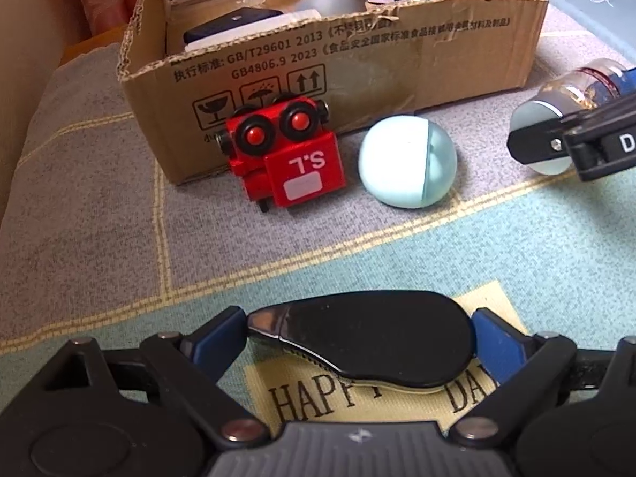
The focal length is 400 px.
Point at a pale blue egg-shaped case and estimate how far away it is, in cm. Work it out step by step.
Pixel: (407, 164)
Endpoints: (358, 158), (457, 167)
Apparent size = sqrt((457 - 358)^2 + (167 - 158)^2) = 99 px
Physical size: about 5.2 cm
Depth = focal length * physical size / apparent size = 400 * 5.2 / 99 = 21.0 cm
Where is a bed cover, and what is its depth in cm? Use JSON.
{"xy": [97, 206], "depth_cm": 20.0}
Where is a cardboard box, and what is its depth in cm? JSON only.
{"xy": [343, 67], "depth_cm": 19.6}
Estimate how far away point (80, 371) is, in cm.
7.5
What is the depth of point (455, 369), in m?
0.126
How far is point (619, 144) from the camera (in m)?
0.111
